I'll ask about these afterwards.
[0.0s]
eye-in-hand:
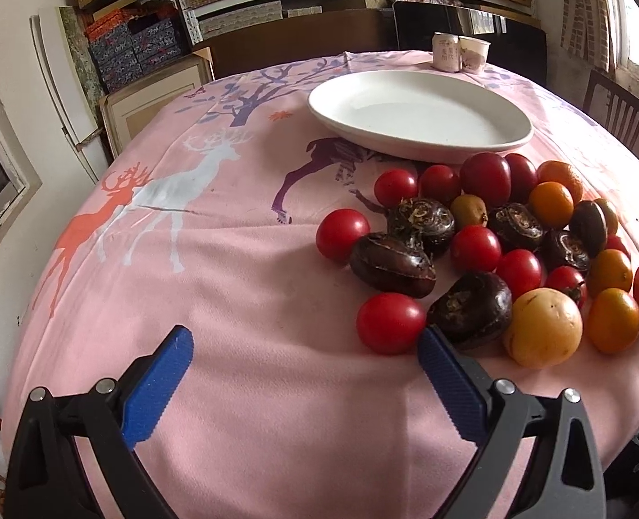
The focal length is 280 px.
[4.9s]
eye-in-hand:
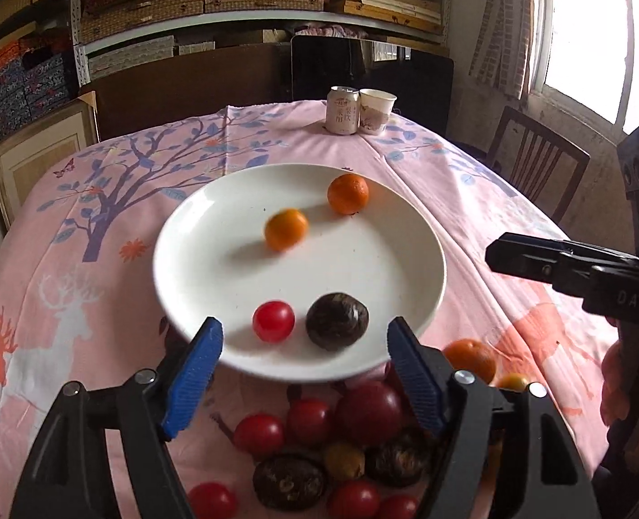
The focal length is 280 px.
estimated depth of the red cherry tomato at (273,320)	18.0 cm
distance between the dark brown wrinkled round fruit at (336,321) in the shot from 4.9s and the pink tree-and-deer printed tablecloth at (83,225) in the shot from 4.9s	34.5 cm
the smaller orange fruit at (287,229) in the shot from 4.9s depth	24.0 cm
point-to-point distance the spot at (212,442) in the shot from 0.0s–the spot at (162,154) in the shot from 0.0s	34.9 cm
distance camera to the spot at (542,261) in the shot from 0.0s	13.7 cm
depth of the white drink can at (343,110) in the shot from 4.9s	46.1 cm
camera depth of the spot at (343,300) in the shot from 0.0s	14.7 cm
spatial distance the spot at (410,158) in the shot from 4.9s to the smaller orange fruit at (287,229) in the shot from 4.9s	31.0 cm
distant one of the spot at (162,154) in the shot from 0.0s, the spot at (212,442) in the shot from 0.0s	the spot at (162,154) in the shot from 0.0s
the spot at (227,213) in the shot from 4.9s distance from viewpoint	28.1 cm
